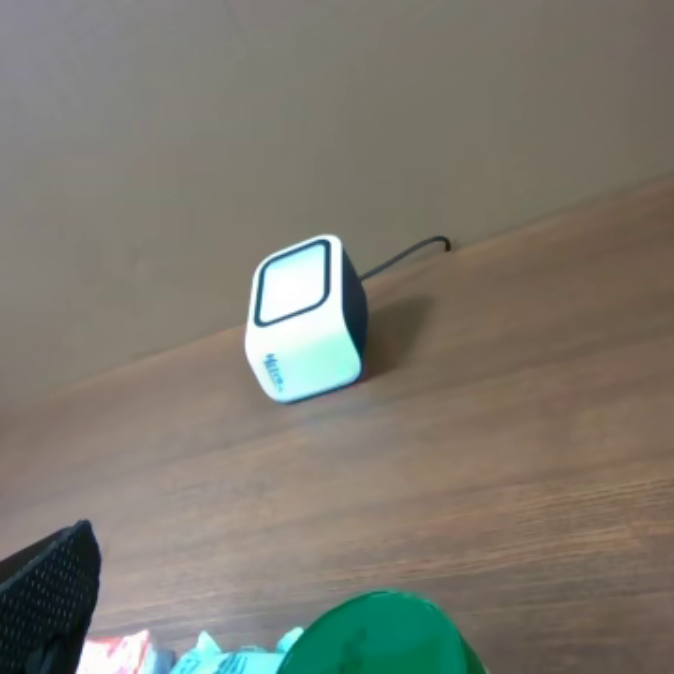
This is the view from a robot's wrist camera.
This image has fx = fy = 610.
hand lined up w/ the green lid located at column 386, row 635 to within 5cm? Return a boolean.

False

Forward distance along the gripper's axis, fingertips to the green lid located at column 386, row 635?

6.0cm.

